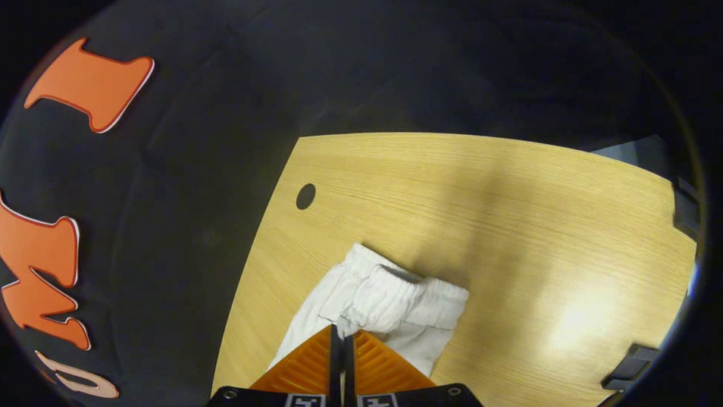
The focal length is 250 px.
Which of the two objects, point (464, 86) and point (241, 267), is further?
point (464, 86)

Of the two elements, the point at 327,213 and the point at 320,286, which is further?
the point at 327,213

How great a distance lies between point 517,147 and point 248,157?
44.3 cm

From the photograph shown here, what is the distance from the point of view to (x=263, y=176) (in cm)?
47.3

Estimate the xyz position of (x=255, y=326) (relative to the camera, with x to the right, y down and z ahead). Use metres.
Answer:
(-0.207, 0.273, 0.390)

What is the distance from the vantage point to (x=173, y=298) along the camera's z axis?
1.116 ft

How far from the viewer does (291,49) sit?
393 millimetres

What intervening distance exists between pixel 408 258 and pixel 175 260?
0.403m

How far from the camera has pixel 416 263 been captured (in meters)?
0.254

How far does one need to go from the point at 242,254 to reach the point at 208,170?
22.1cm

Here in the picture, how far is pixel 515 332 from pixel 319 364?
0.182m

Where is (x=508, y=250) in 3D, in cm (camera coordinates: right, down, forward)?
(14.2, 4.6, 19.8)

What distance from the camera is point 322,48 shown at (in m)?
0.416

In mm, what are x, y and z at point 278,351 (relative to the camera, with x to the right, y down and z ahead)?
(-136, 282, 323)

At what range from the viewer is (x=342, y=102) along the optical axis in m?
0.518

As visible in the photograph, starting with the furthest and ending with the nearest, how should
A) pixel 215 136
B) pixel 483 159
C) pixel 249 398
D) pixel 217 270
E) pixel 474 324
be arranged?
1. pixel 217 270
2. pixel 215 136
3. pixel 483 159
4. pixel 474 324
5. pixel 249 398

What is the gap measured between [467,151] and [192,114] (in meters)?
0.415

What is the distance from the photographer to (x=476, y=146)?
0.262m

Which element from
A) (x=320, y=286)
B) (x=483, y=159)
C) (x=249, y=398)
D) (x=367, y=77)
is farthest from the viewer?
(x=367, y=77)

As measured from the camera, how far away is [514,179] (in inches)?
8.61

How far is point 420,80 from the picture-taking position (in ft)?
1.720

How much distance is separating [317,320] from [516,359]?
0.822ft
